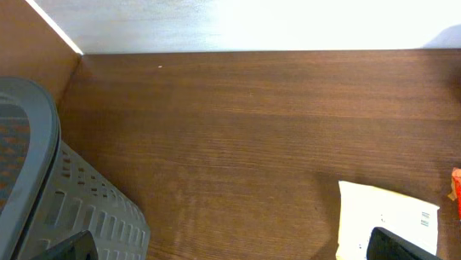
What forward advance puts the fingertips level with the grey perforated plastic basket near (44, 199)? Use cm. Number only.
Answer:
6.9
How should I move, left or right, to get my gripper in line with the grey perforated plastic basket?
Answer:
left
What lateral offset do the fingertips have to make up to be aligned with the pale snack bag near (375, 207)? Use cm. Number only. Use signs: + is right.
Answer:
+18.1
Distance from the jaw tips to the pale snack bag near (375, 207) along the approach axis? Use cm. Number only.
Answer:
21.0
